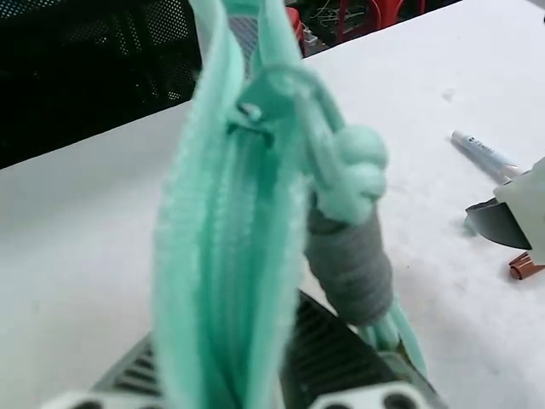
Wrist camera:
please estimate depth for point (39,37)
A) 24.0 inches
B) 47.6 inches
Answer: A)
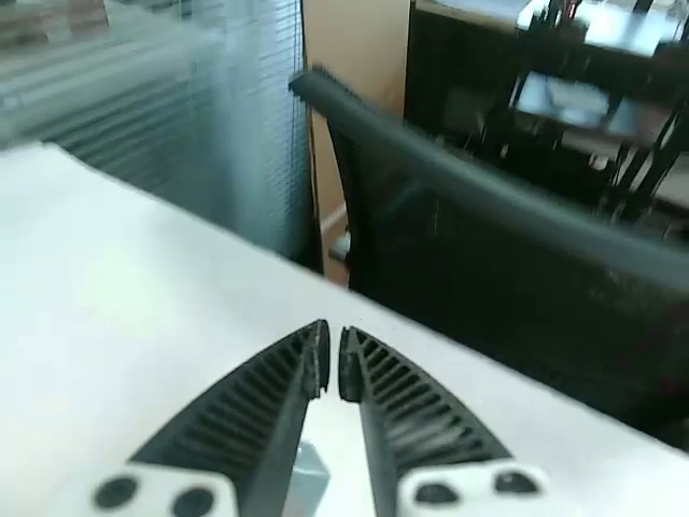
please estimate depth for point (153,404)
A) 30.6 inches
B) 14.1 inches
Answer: B)
